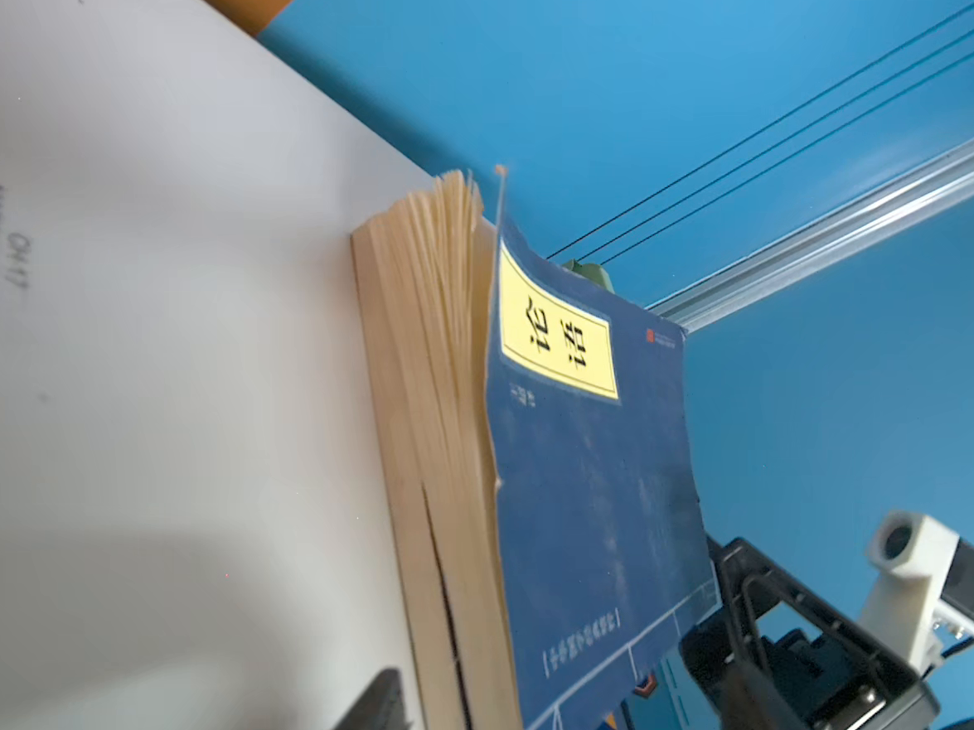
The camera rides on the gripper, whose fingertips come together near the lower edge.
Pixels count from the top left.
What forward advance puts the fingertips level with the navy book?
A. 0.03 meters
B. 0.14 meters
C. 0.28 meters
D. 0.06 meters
D
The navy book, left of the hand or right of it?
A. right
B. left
A
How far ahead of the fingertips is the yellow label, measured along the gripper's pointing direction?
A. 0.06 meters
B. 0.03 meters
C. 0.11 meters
C
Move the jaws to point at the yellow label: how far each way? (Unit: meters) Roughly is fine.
0.00 meters left, 0.02 meters up
